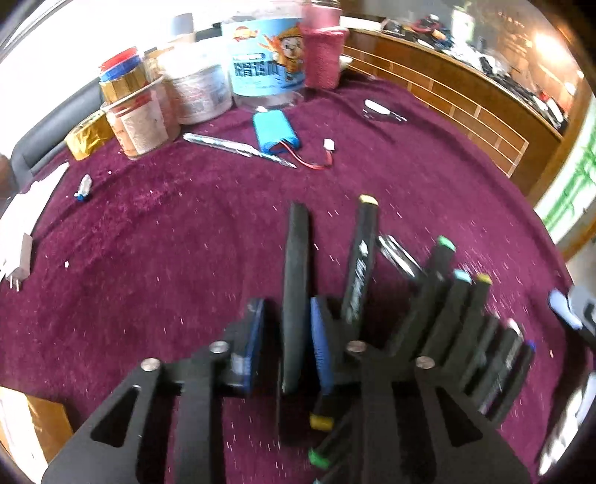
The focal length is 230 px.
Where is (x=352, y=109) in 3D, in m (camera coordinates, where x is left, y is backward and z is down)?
(-0.083, -0.248, -0.172)

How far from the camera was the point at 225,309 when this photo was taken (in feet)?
0.42

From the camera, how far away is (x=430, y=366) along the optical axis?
6.1cm

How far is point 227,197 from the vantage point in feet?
0.58

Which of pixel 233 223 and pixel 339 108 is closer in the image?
pixel 233 223

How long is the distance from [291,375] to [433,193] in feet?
0.61

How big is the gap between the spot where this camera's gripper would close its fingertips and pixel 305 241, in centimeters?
4.0

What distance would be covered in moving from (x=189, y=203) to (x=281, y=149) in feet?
0.31

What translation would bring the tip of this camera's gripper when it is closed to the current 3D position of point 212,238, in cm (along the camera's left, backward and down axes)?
(5.2, -2.6, -4.0)

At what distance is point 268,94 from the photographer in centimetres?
23.5

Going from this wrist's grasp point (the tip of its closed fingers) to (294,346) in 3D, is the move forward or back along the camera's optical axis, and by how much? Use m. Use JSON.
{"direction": "back", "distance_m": 0.025}

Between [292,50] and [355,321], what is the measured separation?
276mm

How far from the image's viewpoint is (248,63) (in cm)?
19.9

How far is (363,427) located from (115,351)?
0.501ft

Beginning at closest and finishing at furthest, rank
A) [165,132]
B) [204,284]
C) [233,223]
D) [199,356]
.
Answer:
[199,356], [204,284], [233,223], [165,132]

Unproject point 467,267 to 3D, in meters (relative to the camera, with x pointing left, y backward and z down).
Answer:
(-0.137, -0.134, 0.017)

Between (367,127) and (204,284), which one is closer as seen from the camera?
(204,284)

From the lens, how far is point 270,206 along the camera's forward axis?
0.557 ft

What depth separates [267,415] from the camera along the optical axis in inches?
3.76

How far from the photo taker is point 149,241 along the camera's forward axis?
0.16 m

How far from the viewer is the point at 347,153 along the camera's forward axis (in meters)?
0.20

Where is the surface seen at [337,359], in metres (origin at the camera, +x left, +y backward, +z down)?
(-0.018, -0.073, 0.041)

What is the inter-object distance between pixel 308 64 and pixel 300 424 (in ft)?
1.26

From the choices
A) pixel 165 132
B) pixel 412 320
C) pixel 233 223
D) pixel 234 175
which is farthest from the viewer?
pixel 165 132

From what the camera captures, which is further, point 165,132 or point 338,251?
point 165,132

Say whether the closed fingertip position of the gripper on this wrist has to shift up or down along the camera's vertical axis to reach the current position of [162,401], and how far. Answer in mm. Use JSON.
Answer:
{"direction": "down", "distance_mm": 18}

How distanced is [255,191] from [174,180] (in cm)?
8.5
